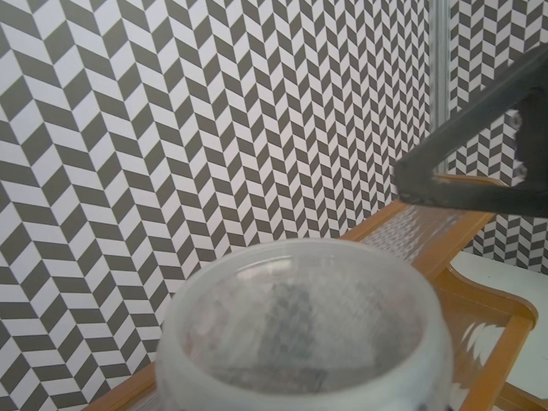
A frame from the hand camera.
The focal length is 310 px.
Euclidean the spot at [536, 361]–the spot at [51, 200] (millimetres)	676
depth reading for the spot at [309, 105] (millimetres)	508
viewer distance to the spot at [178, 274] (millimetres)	423
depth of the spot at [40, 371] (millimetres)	347
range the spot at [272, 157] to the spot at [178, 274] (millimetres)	211
